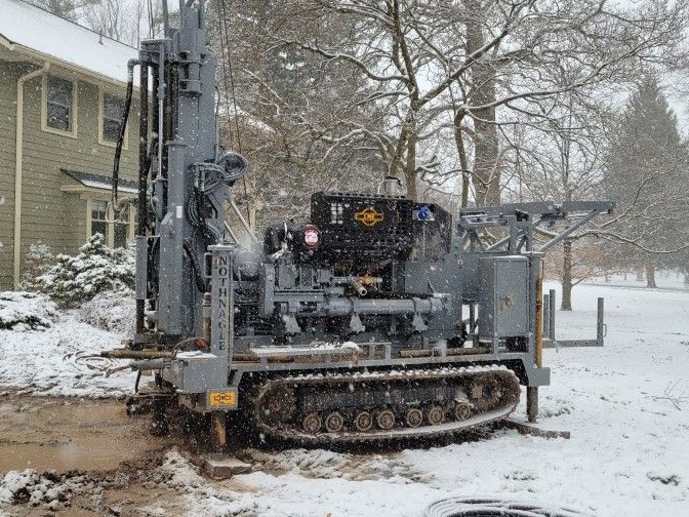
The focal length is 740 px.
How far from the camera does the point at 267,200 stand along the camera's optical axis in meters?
17.3

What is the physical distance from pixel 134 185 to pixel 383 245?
13.4 metres

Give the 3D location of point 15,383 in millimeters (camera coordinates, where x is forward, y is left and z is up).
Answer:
(10865, 4841, -1835)

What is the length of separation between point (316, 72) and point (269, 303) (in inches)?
341

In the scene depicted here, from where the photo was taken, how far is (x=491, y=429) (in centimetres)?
886

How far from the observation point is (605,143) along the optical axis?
52.4ft

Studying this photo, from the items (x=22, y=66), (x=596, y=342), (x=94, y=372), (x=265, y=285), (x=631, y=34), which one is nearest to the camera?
(x=265, y=285)

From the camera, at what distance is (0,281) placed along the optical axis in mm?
16215

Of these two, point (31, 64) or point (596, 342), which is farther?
point (31, 64)

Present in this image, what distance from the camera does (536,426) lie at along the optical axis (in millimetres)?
8636

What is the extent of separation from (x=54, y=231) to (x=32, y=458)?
11.4m

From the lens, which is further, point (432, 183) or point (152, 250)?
point (432, 183)

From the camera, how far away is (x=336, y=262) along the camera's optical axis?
8.09 meters

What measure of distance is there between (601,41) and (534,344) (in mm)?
7911

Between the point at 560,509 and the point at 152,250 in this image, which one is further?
the point at 152,250

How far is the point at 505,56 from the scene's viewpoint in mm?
13781

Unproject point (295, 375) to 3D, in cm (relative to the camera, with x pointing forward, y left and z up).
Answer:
(731, 48, -116)

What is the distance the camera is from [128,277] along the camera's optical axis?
1585 cm

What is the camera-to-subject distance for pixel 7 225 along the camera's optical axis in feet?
53.8

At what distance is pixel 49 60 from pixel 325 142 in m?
6.62

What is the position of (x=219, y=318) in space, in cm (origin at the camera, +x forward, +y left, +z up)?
(696, 117, -56)

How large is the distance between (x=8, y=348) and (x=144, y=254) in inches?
220

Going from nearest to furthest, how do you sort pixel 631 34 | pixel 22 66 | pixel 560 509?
pixel 560 509, pixel 631 34, pixel 22 66
